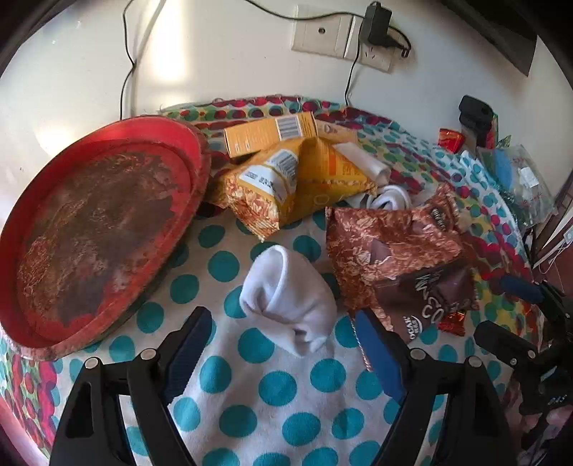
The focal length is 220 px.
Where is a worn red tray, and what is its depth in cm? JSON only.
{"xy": [100, 233], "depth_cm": 16.1}
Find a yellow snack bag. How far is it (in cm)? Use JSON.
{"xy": [269, 186], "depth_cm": 12.9}
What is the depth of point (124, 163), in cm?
21.9
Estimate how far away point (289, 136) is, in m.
0.185
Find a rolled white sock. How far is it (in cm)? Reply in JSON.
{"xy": [286, 297], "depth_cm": 10.5}
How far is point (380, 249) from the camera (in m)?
0.118
